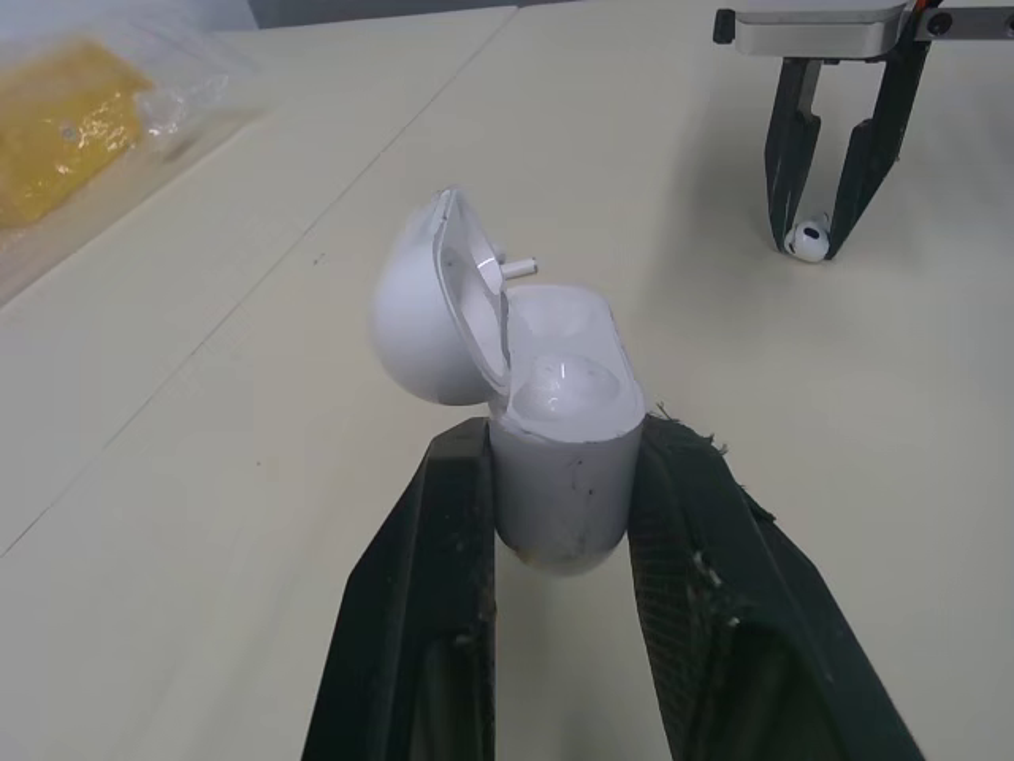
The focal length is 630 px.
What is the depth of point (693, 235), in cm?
26.8
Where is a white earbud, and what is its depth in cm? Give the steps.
Location: (808, 241)
Edge pixels: (807, 221), (807, 260)
Apparent span = 260 - 221 = 39 px
Physical span: about 1.5 cm
Distance = focal length * physical span / apparent span = 630 * 1.5 / 39 = 24.2 cm
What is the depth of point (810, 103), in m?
0.229
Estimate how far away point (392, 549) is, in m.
0.068
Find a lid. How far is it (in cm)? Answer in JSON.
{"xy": [438, 321], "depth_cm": 7.7}
